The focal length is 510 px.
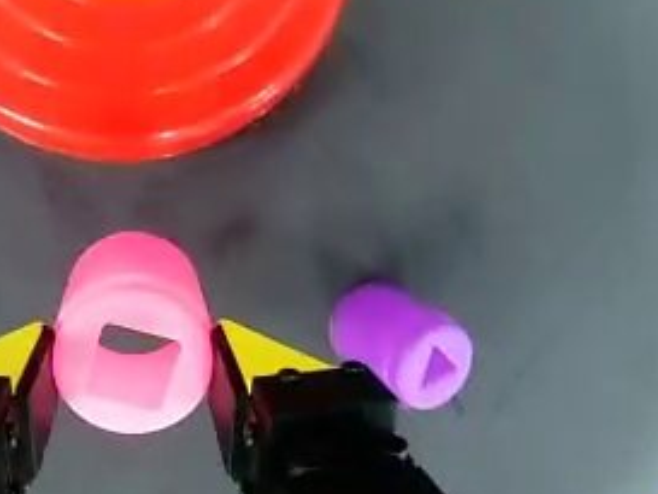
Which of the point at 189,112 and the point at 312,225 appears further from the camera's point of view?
the point at 312,225

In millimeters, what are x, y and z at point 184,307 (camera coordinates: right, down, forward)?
(-28, 12, 100)

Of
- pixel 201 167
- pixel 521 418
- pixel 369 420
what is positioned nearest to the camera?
pixel 369 420

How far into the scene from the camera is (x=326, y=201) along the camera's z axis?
0.637 ft

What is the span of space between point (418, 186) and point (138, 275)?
13.7 centimetres

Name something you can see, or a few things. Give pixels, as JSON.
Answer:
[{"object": "pink cylinder", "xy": [131, 333]}]

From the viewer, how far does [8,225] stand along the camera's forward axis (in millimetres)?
152

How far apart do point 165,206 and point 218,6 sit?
71 millimetres

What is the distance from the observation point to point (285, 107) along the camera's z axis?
18.3cm

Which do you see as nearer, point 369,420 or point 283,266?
point 369,420

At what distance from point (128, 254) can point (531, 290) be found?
0.201m

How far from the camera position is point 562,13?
233 millimetres

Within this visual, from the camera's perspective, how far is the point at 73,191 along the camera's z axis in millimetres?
159

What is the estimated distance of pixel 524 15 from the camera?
222 mm

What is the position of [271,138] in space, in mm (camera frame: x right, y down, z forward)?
(-21, -39, 182)

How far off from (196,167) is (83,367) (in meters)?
0.098

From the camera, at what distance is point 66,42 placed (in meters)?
0.130

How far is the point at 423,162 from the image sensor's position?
0.208 meters
